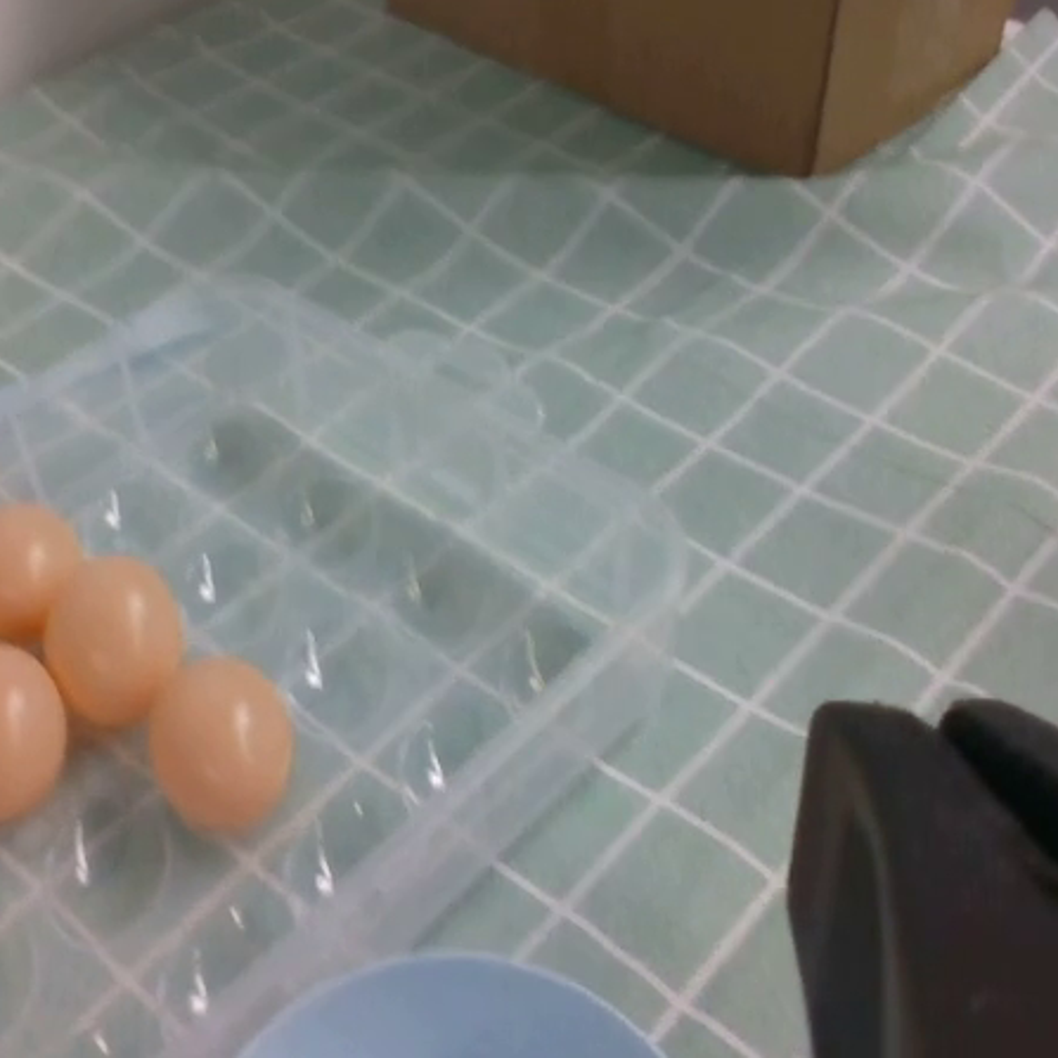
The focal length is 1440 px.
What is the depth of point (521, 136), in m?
0.716
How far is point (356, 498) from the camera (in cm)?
53.2
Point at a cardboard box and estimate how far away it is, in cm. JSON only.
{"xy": [682, 20], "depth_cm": 66.5}
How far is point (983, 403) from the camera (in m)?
0.541
